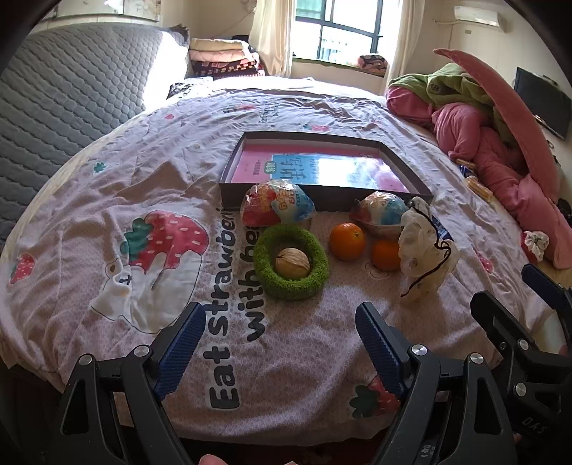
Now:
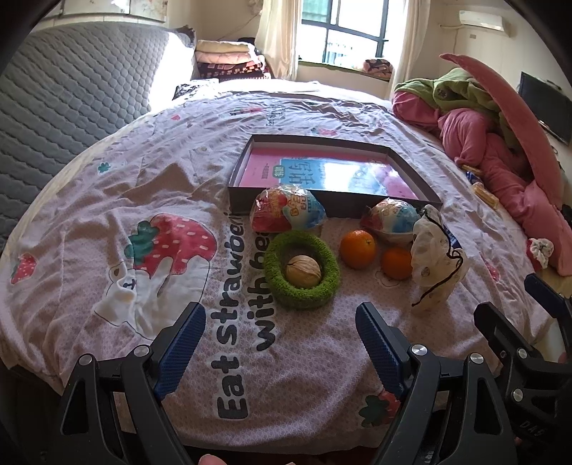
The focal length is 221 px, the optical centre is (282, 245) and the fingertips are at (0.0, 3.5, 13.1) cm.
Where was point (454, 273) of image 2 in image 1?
[442, 263]
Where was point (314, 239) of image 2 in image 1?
[302, 232]
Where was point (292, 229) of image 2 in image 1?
[281, 223]
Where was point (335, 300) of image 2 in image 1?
[324, 291]
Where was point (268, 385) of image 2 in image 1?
[258, 374]
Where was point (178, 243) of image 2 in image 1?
[172, 239]
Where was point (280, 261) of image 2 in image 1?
[270, 254]
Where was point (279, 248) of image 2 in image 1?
[268, 241]
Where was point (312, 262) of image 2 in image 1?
[300, 254]
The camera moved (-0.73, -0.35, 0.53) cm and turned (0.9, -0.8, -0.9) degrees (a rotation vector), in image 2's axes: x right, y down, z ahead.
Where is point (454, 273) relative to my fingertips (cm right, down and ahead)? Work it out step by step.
Match in image 1: (442, 263)
Lens distortion: too large to triangulate
Estimated depth ≈ 14.3 cm
Right of the camera ≈ 14.4 cm
Down from the camera ≈ 2.4 cm
From the fingertips = (right, down, depth) − fingertips = (14.4, 2.4, 14.3) − (0.0, 3.5, 13.1) = (14.4, -1.1, 1.2) cm
Is that point where the fingertips would close? no
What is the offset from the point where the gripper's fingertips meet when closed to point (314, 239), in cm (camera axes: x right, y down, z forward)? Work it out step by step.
Match in image 1: (302, 232)
Lens distortion: small
With the camera's turn undone = (302, 232) rotated by (-0.9, 0.8, 0.9) degrees = (305, 236)
Disparity in x = 305 − 314 = -9 px, too small to triangulate
Estimated depth ≈ 21.4 cm
Right of the camera = (x − centre x) × depth ÷ focal length = (314 − 282) × 21.4 ÷ 221 = 3.1 cm
Down from the camera = (y − centre y) × depth ÷ focal length = (239 − 245) × 21.4 ÷ 221 = -0.6 cm
From the fingertips = (right, down, depth) − fingertips = (3.1, -0.6, 21.4) − (0.0, 3.5, 13.1) = (3.1, -4.1, 8.3) cm
Is that point where the fingertips would close? no
